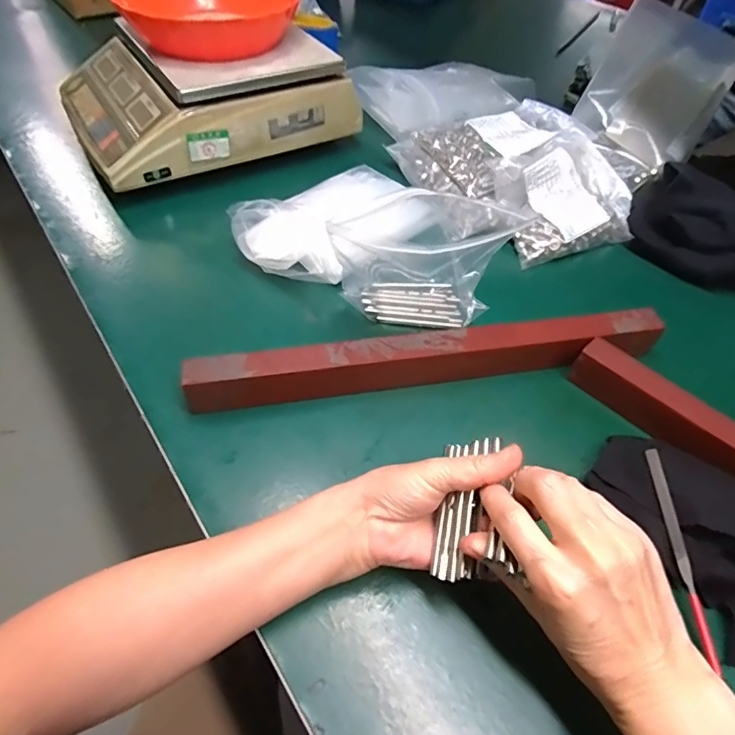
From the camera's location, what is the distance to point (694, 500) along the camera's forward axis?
319 mm

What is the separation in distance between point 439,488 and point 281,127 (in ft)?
1.63

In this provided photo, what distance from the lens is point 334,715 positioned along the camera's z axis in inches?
10.55

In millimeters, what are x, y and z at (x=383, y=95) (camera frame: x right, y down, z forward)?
(23, -387, 702)

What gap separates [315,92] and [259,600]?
550 millimetres

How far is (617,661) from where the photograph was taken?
0.23 metres

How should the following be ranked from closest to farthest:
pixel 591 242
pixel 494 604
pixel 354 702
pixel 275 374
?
1. pixel 354 702
2. pixel 494 604
3. pixel 275 374
4. pixel 591 242

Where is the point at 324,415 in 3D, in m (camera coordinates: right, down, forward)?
(-0.034, 0.039, 0.394)

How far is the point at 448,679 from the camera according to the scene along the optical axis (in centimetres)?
28.0

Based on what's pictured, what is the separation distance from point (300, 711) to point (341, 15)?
1.37m

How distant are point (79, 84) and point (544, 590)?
777 millimetres

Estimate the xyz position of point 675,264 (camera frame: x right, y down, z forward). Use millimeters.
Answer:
(334, -112, 536)

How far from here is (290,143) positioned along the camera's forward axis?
621 millimetres

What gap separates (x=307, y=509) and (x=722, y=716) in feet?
0.71

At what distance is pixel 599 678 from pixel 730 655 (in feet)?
0.42

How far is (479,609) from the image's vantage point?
305 mm

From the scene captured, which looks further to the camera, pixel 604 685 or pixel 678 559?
pixel 678 559

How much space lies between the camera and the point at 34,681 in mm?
239

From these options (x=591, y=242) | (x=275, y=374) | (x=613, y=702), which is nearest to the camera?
(x=613, y=702)

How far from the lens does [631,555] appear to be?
0.23 meters

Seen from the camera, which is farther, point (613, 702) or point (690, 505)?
point (690, 505)

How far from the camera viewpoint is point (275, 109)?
0.57 meters
